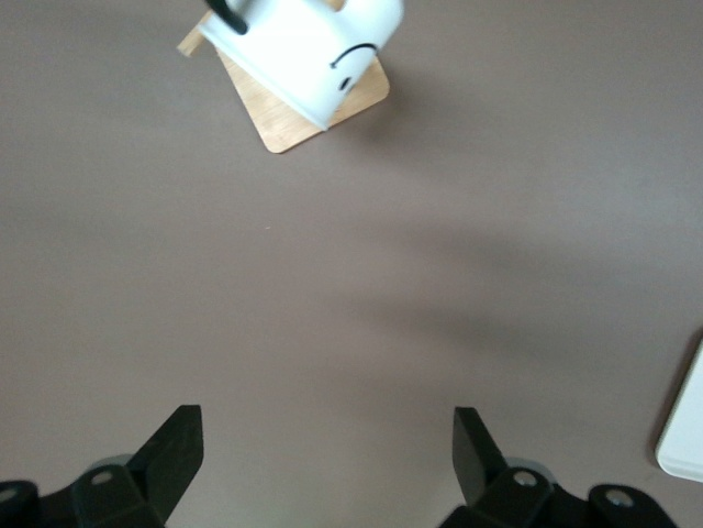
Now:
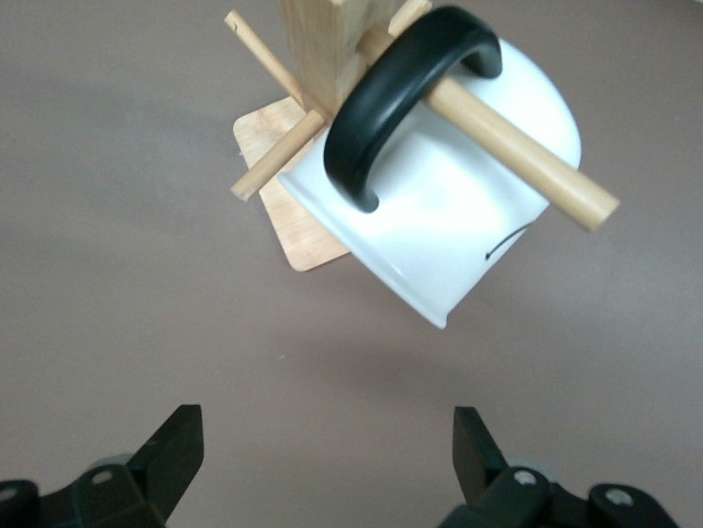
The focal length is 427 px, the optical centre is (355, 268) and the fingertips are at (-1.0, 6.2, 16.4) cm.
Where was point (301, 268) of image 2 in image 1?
[276, 151]
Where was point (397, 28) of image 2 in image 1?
out of view
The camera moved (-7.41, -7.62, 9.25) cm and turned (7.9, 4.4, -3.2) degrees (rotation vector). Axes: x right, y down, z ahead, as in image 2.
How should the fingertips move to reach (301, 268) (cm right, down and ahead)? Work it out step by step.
Same point in image 1: (276, 151)
Lens distortion: small
With the camera's turn undone = (276, 151) rotated by (-7.9, -4.4, 3.2) degrees = (249, 206)
Parallax in y = 206 − 268 = -62 px
Pixels from centre = 206 − 268 = -62 px
Depth = (focal length × move down − pixels from centre × move ahead) ÷ parallax = (427 × (-7.62) − (-62) × 9.25) ÷ (-62) = (-3253.74 − (-573.5)) ÷ (-62) = -2680.24 ÷ (-62) = 43.2 cm
Right of the camera = (x − centre x) × depth ÷ focal length = (301 − 355) × 43.2 ÷ 427 = -5.5 cm
Down from the camera = (y − centre y) × depth ÷ focal length = (268 − 268) × 43.2 ÷ 427 = 0.0 cm
From the fingertips = (right, down, depth) − fingertips = (-5.5, 0.0, 43.2) − (-1.0, 6.2, 16.4) = (-4.5, -6.2, 26.8) cm
Between the fingers? no
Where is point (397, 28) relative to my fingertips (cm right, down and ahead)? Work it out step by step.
Same point in image 1: out of view, so can't triangulate
Depth ≈ 18.8 cm
Right of the camera = (x − centre x) × depth ÷ focal length = (397 − 355) × 18.8 ÷ 427 = 1.8 cm
Down from the camera = (y − centre y) × depth ÷ focal length = (28 − 268) × 18.8 ÷ 427 = -10.6 cm
From the fingertips = (right, down, depth) − fingertips = (1.8, -10.6, 18.8) − (-1.0, 6.2, 16.4) = (2.8, -16.8, 2.4) cm
Between the fingers? no
